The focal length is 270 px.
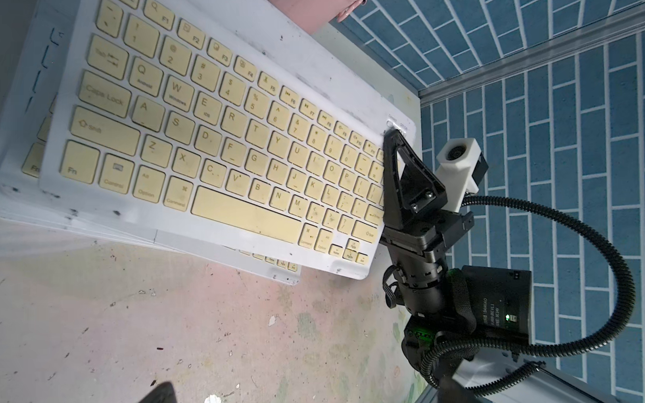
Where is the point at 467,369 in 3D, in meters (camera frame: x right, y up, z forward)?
(0.153, -0.168, 0.275)

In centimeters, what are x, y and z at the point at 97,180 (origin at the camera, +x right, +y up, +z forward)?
(-11.3, 1.0, 12.9)

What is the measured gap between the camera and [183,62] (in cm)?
15.0

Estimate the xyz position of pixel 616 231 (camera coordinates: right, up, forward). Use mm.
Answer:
(576, -59, 556)

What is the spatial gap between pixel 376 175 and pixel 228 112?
0.413 ft

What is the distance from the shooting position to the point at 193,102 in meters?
0.15

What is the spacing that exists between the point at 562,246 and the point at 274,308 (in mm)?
649

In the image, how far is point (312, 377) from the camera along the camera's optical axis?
13.54 inches

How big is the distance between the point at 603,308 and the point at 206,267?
2.515ft

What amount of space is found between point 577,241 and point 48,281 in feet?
2.75

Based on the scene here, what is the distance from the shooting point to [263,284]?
0.972 feet

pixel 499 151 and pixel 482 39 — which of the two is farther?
pixel 499 151

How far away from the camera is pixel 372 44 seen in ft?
1.85

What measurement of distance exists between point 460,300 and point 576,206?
0.52 metres

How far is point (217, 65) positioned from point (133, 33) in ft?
0.13

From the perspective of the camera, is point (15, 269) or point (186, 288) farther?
point (186, 288)

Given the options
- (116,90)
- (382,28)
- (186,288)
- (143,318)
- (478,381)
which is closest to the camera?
(116,90)

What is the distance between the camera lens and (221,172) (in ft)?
0.53

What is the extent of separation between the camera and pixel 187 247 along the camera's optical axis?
21.5 cm

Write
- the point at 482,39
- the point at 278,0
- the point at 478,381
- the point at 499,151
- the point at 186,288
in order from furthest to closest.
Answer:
the point at 499,151 → the point at 482,39 → the point at 278,0 → the point at 478,381 → the point at 186,288

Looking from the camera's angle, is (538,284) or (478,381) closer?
(478,381)

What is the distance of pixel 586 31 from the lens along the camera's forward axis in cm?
58.6

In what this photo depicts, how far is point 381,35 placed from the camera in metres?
0.54
